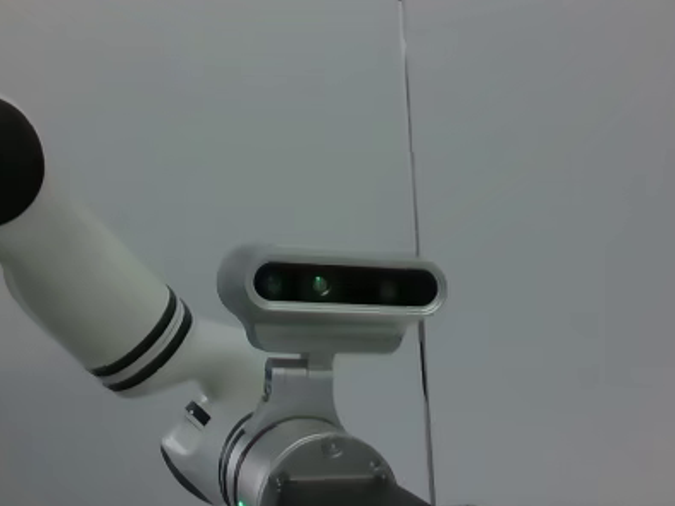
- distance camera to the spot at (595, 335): 83.6 centimetres
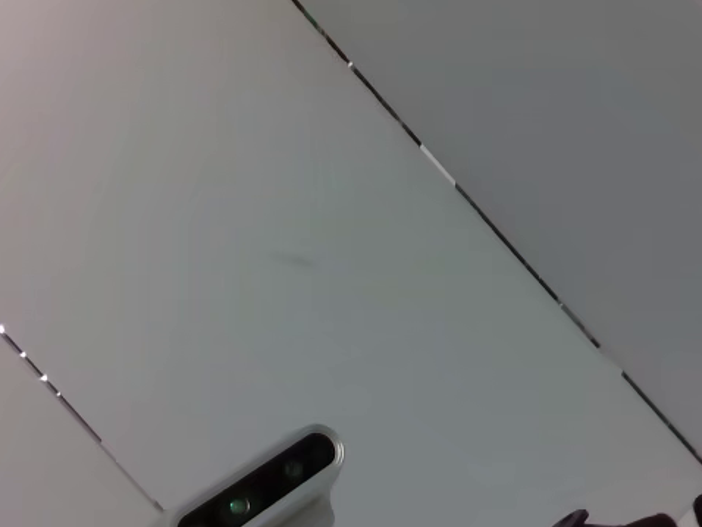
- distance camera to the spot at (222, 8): 85.6 centimetres
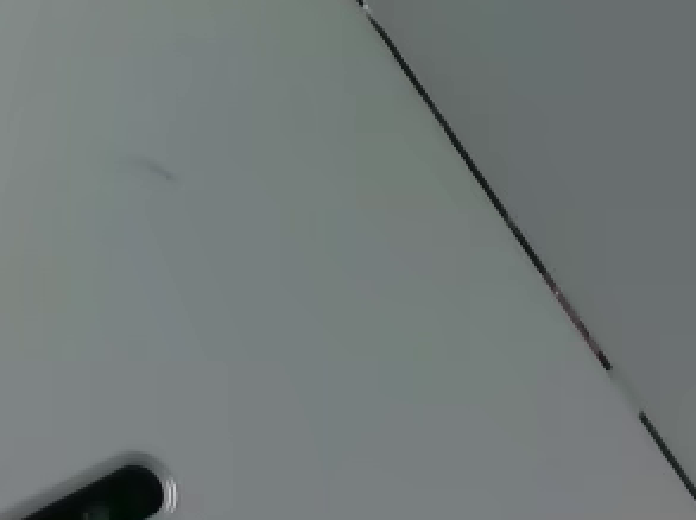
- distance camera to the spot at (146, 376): 81.2 centimetres
